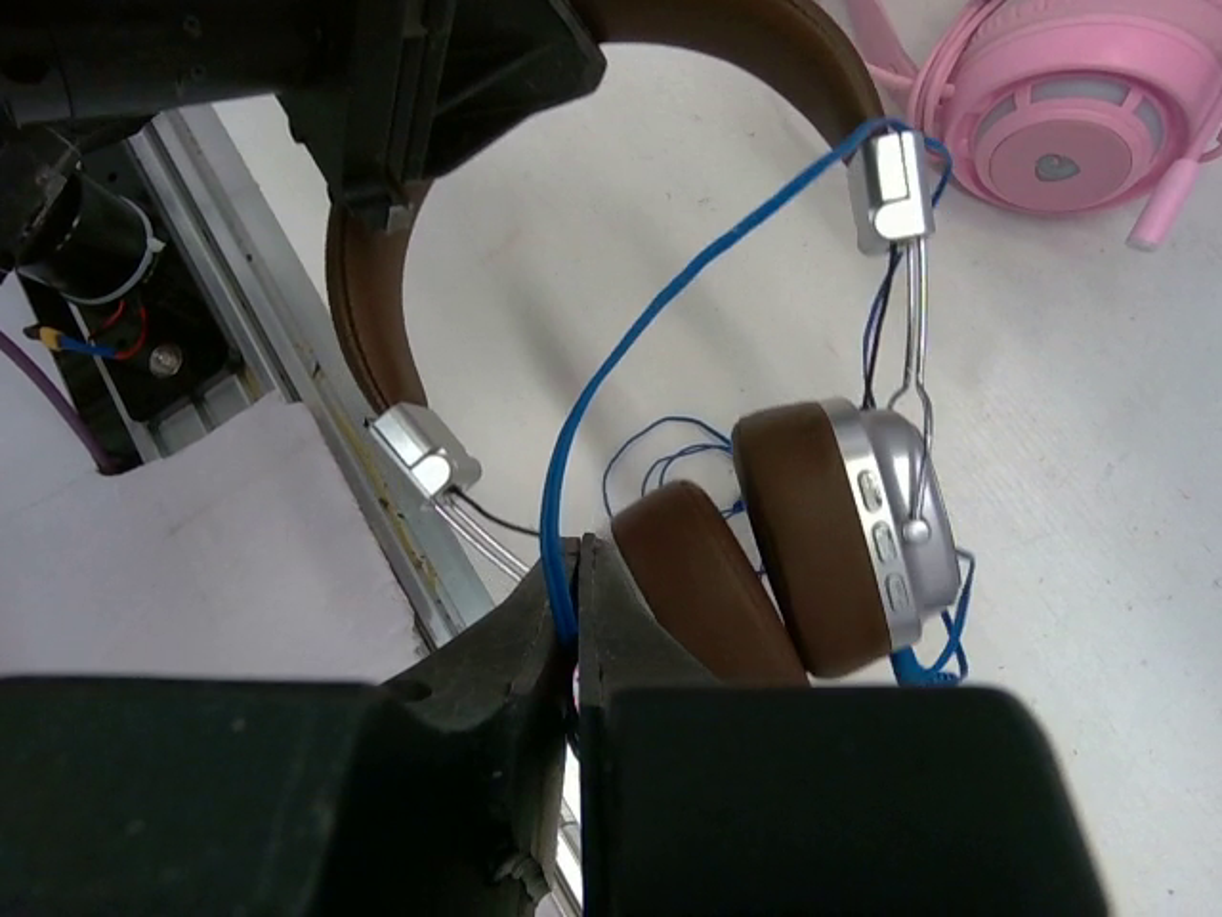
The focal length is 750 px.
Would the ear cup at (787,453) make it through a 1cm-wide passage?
No
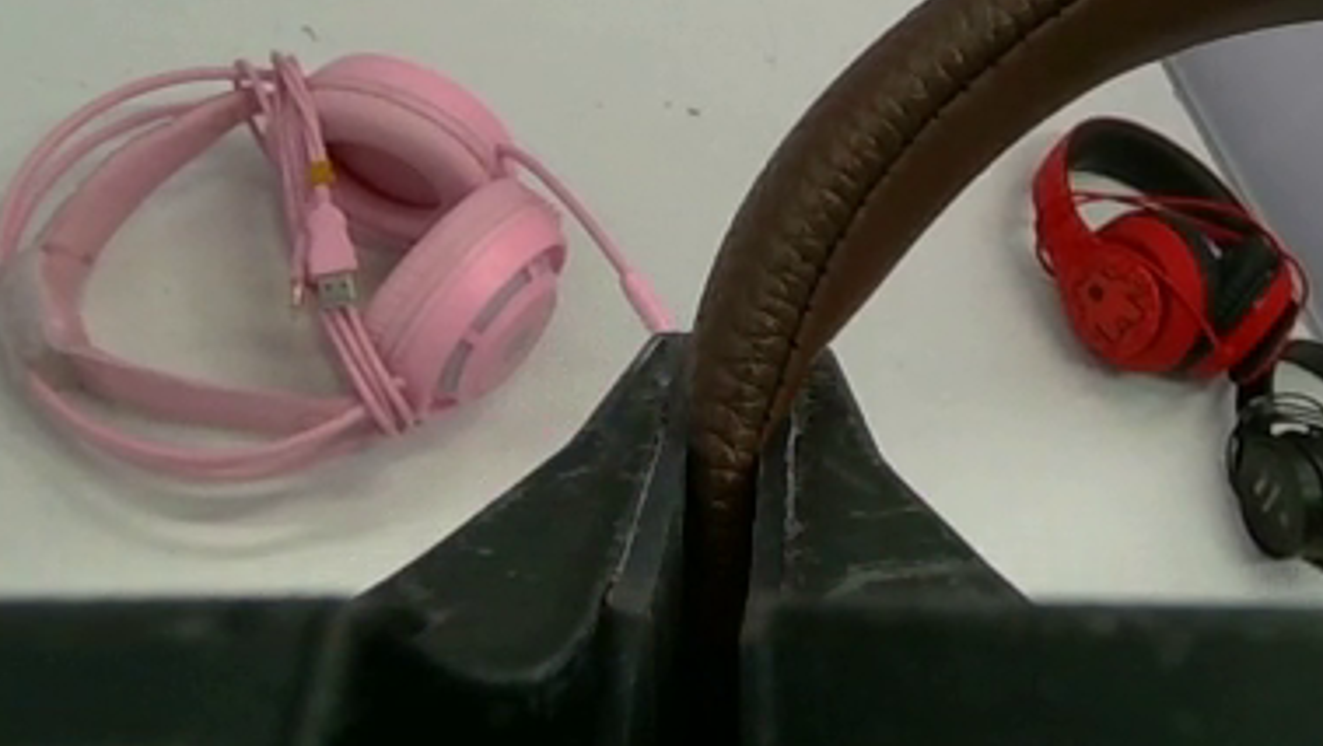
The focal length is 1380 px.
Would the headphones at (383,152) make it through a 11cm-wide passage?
No
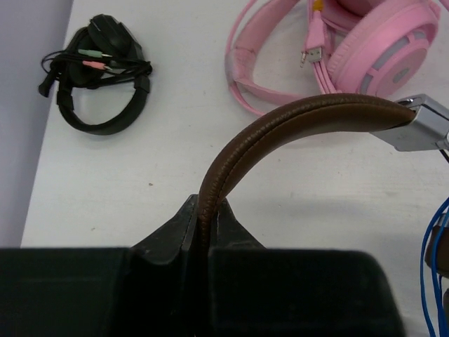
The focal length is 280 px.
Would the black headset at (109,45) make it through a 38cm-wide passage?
Yes
